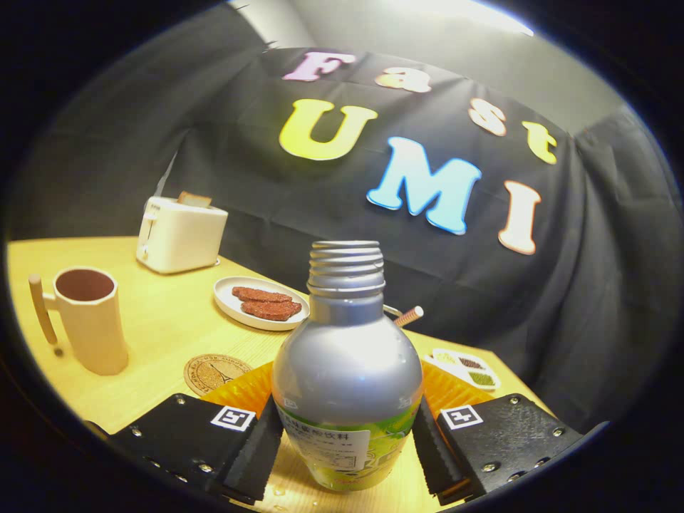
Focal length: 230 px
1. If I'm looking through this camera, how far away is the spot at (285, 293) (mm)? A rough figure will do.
486 mm, roughly.
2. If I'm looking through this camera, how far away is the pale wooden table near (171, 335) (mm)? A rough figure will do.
239 mm, roughly.
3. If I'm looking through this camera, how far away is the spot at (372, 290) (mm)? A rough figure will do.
83 mm, roughly.
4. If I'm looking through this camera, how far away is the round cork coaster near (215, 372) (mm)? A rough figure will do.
204 mm, roughly.
